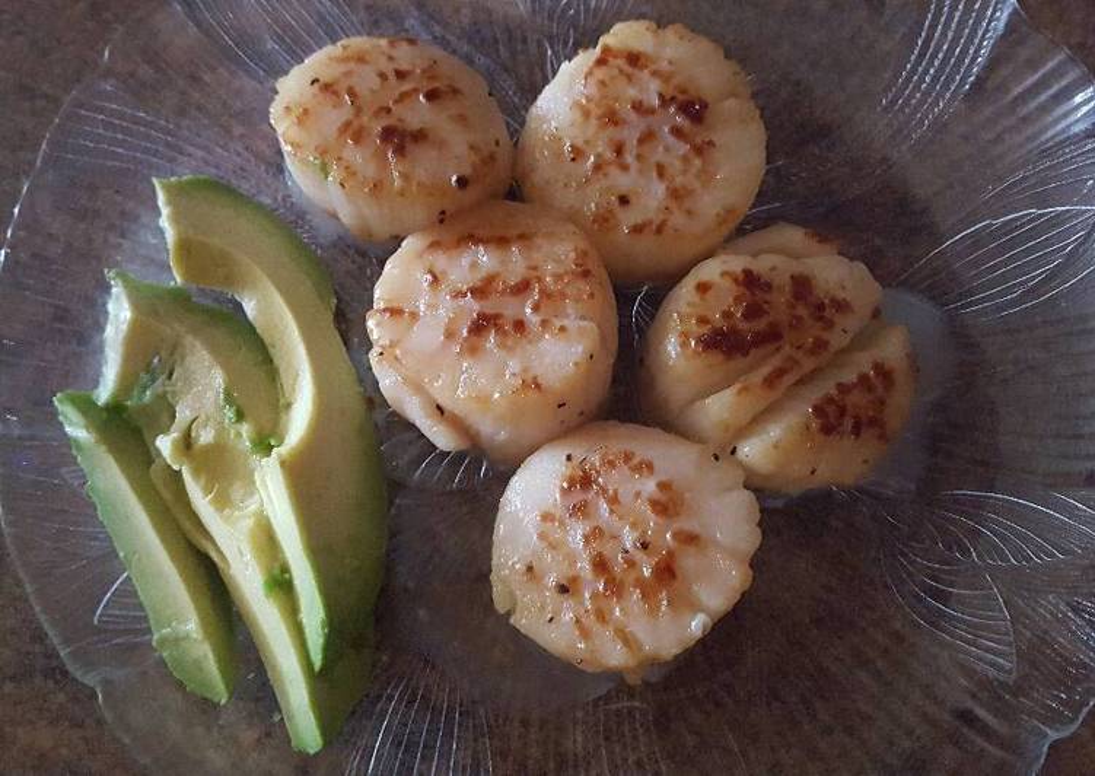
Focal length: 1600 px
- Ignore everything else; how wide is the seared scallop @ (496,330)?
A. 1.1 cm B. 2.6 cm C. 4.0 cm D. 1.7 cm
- C
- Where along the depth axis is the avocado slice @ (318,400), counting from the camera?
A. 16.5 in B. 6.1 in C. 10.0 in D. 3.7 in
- C
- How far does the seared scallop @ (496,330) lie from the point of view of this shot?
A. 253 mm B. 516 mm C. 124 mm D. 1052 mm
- A
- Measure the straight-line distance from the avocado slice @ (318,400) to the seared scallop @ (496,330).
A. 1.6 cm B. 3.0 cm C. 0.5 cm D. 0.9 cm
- B
